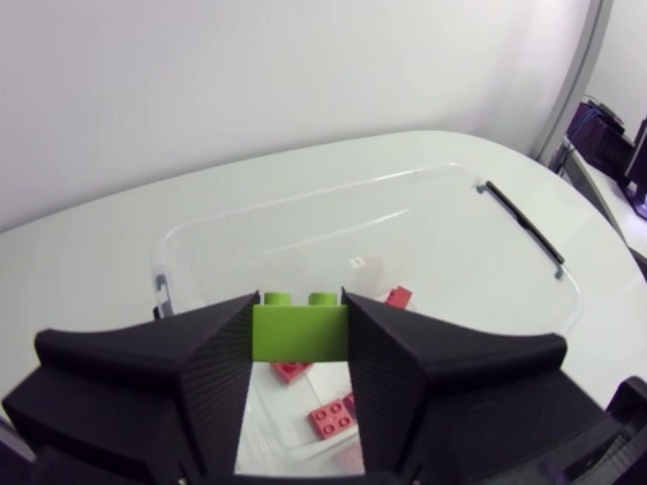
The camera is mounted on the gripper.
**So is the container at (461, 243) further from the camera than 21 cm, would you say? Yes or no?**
Yes.

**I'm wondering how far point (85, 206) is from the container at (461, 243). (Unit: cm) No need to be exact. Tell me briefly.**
Roughly 53 cm in a straight line.

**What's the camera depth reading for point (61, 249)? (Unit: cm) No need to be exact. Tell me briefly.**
Its depth is about 32 cm.

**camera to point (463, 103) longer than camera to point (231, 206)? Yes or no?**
Yes.

